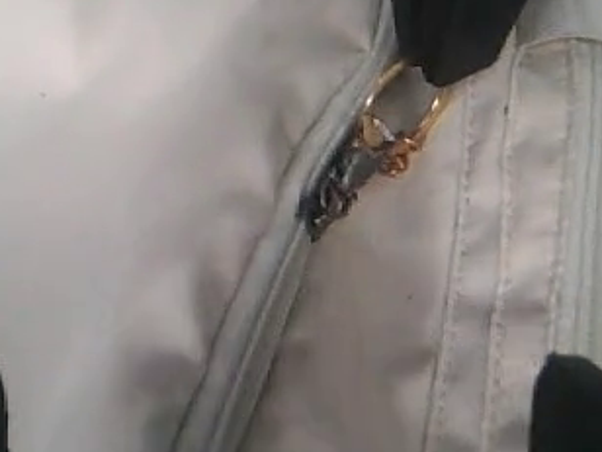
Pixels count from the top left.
Distance (the surface at column 518, row 83, the surface at column 94, row 24):
119mm.
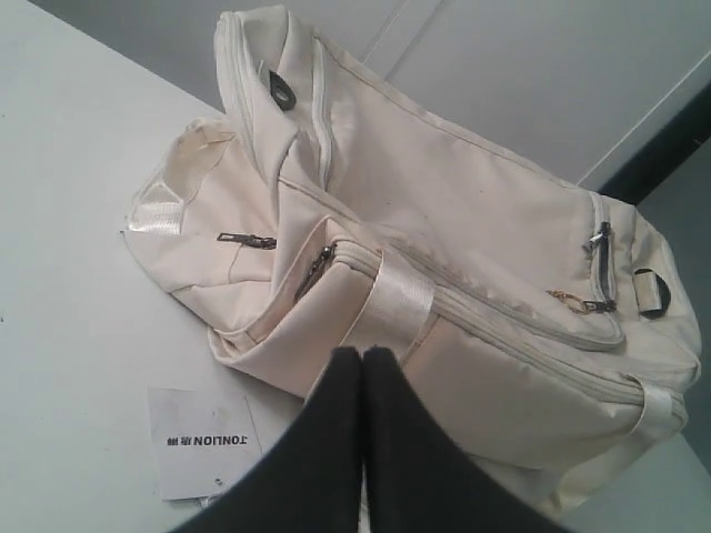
Distance (the surface at column 651, row 308, the surface at column 29, row 40):
663mm.
